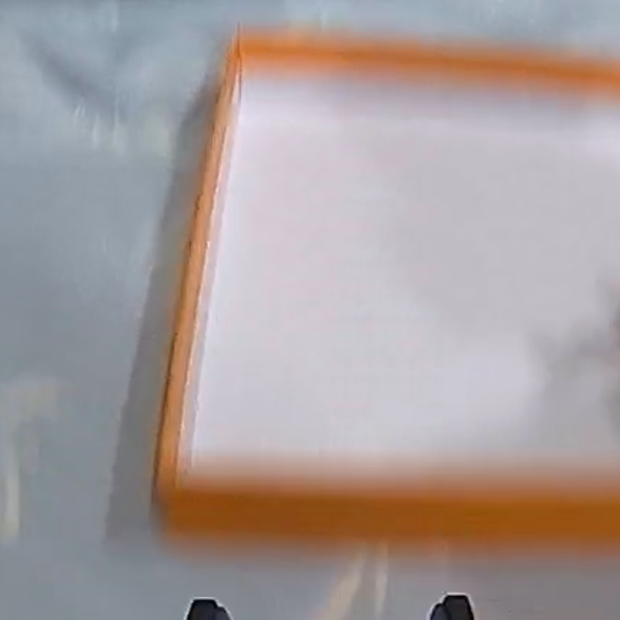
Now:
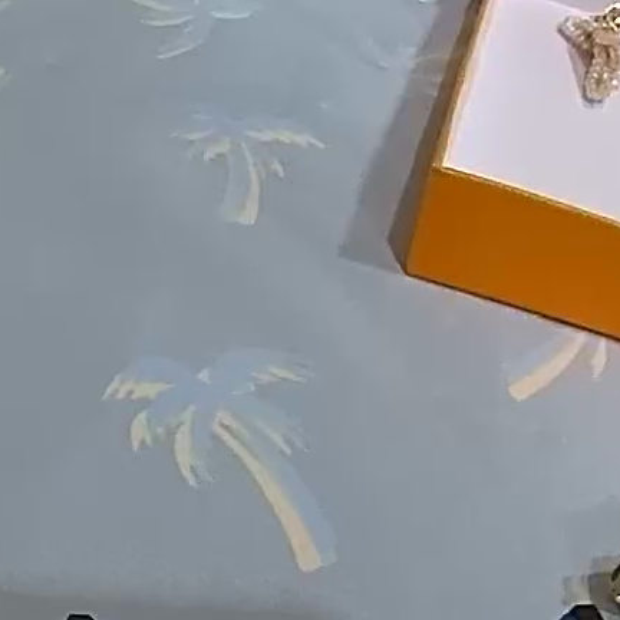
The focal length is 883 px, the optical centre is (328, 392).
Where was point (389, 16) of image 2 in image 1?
[123, 194]
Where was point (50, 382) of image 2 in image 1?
out of view
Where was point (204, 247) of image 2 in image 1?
out of view
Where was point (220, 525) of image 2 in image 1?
out of view
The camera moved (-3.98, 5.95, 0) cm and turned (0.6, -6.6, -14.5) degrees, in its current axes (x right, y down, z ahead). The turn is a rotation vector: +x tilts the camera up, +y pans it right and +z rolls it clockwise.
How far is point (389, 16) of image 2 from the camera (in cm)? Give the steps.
Same point in image 1: (123, 194)
Lens distortion: too large to triangulate
Depth by eye: about 30.1 cm
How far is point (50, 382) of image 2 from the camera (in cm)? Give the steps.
Same point in image 1: out of view, so can't triangulate
Depth by eye: about 17.0 cm
